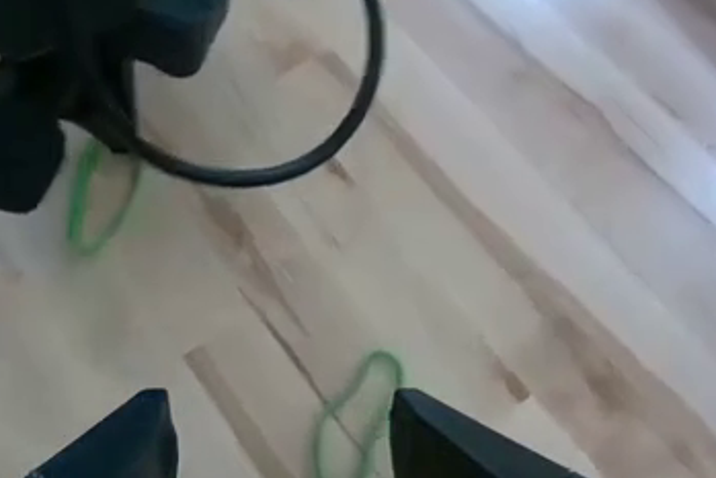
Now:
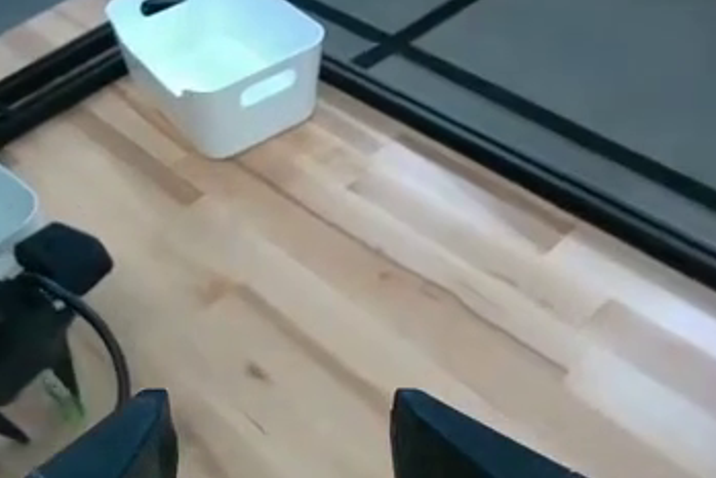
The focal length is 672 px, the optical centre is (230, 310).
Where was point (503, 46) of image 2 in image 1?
out of view
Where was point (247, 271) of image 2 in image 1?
[339, 35]
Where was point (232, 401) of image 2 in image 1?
[301, 199]
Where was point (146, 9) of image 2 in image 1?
out of view
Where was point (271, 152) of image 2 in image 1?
out of view
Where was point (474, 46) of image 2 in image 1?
out of view
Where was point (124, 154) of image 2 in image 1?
out of view
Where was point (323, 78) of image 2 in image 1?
out of view
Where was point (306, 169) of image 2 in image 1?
out of view
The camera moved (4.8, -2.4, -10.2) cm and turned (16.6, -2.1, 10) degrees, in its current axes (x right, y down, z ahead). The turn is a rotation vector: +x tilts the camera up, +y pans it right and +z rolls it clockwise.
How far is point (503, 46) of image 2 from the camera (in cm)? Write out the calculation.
In image 1: out of view, so can't triangulate
Estimated depth ≈ 202.4 cm
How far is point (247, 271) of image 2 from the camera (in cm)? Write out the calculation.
In image 1: (339, 35)
Lens distortion: small
Without the rotation = (339, 35) rotated by (-16.6, 2.1, -10) degrees = (326, 226)
Parallax in x = 326 − 247 = 79 px
Pixels from centre = 326 − 230 = 96 px
Depth = (focal length × move right − pixels from centre × move ahead) / parallax = (672 × 4.8 − 96 × (-10.2)) / 79 = (3225.6 − (-979.2)) / 79 = 4204.8 / 79 = 53.2 cm
